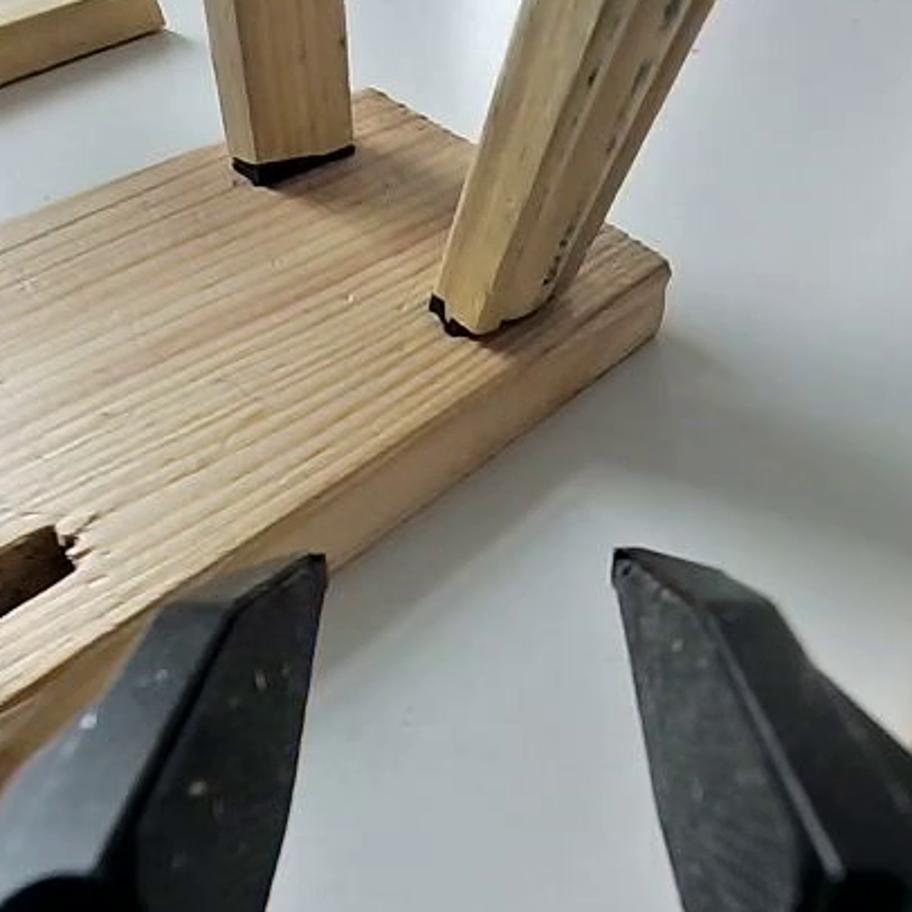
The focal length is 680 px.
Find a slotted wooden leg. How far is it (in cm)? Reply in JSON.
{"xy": [607, 23], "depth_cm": 11.8}
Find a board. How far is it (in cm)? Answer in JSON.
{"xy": [183, 376], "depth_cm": 14.9}
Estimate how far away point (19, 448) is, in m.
0.135
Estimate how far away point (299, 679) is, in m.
0.090
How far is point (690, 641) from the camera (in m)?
0.074
